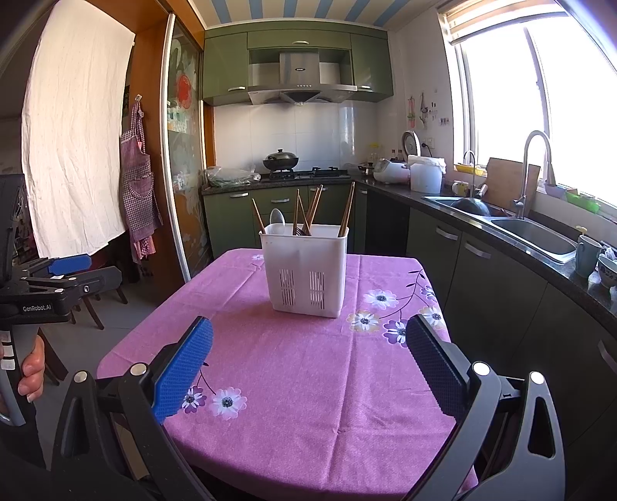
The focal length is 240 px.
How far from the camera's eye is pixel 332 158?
2.325 metres

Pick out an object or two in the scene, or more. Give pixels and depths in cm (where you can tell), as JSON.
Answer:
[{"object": "table", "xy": [270, 385], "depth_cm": 28.8}, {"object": "spoon", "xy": [277, 221], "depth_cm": 43.2}, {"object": "chopsticks", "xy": [311, 210], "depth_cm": 41.2}, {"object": "sink", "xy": [532, 235]}]

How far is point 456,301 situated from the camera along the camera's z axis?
0.787 metres

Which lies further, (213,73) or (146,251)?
(213,73)

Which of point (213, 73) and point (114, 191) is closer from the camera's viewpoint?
point (114, 191)

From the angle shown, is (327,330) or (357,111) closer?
(327,330)

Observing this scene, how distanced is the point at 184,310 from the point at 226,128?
86.64 inches

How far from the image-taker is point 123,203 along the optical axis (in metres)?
1.085

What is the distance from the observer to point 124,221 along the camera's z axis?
1.157 m

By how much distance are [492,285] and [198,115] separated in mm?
2295

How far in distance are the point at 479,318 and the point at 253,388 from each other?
76.6 centimetres

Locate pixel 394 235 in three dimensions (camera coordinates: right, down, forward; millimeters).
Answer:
(513, -111, 1317)

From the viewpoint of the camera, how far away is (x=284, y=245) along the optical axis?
1.251 ft

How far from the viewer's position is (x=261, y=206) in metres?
1.897

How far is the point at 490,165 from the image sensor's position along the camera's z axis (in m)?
1.011

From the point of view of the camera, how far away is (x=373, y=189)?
152.2 centimetres

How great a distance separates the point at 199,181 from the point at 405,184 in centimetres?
162.3

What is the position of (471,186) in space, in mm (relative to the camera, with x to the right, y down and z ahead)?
(936, -386, 1072)
